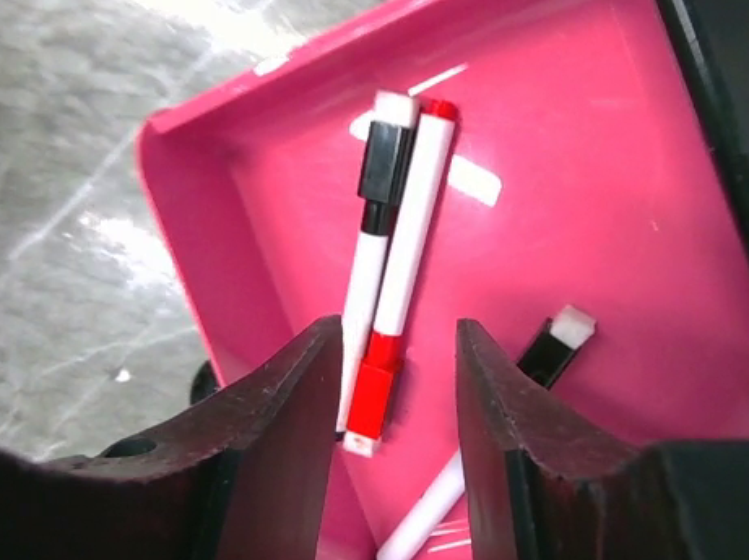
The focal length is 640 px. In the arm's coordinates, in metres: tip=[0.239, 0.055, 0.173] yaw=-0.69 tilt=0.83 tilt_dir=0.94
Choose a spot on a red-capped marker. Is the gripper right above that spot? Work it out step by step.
Red-capped marker: at (403, 275)
Going straight down, the gripper lands at: (411, 307)
Error right in the picture ≈ -0.002 m
Error up in the picture ≈ 0.010 m
Picture right, in the arm's axes = (cos(yaw), sin(yaw)) = (cos(-0.69), sin(-0.69)) = (0.771, -0.637)
Picture up, in the arm's axes = (-sin(yaw), cos(yaw)) = (0.637, 0.771)
Move = error right × picture right + error up × picture up = -0.002 × (0.771, -0.637) + 0.010 × (0.637, 0.771) = (0.005, 0.009) m
Goal = tip + move = (0.239, 0.055) + (0.005, 0.009) = (0.244, 0.064) m
Length of the move = √(0.005² + 0.009²) = 0.010 m
Lined up (within 0.02 m)? 0.010 < 0.02, so yes
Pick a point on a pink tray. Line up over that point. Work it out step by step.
Pink tray: at (584, 111)
Going straight down, the gripper lands at: (411, 307)
Error right in the picture ≈ 0.049 m
Error up in the picture ≈ 0.056 m
Picture right, in the arm's axes = (cos(yaw), sin(yaw)) = (cos(-0.69), sin(-0.69)) = (0.771, -0.637)
Picture up, in the arm's axes = (-sin(yaw), cos(yaw)) = (0.637, 0.771)
Move = error right × picture right + error up × picture up = 0.049 × (0.771, -0.637) + 0.056 × (0.637, 0.771) = (0.073, 0.012) m
Goal = tip + move = (0.239, 0.055) + (0.073, 0.012) = (0.312, 0.067) m
Length of the move = √(0.073² + 0.012²) = 0.074 m
Lined up before moving (within 0.02 m)? 0.074 ≥ 0.02, so no
